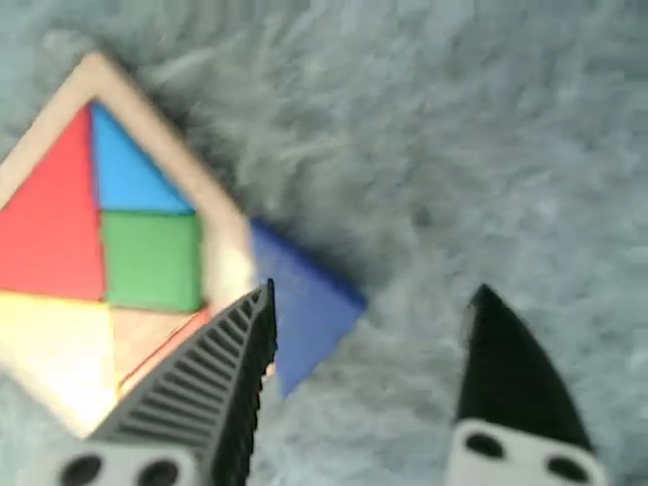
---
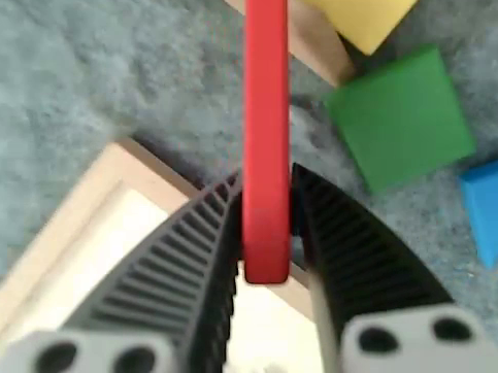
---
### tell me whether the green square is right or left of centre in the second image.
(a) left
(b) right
b

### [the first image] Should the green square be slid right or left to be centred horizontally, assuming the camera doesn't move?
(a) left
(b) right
b

